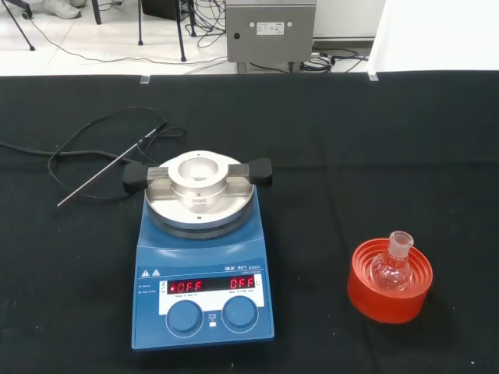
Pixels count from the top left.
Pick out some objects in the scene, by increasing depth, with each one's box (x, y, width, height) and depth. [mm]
- red plastic flask stand: [347, 238, 86, 85]; 560 mm
- blue magnetic hotplate stirrer: [123, 151, 151, 200]; 566 mm
- clear glass flask: [370, 231, 44, 60]; 569 mm
- silver metal heating block: [226, 0, 90, 73]; 2347 mm

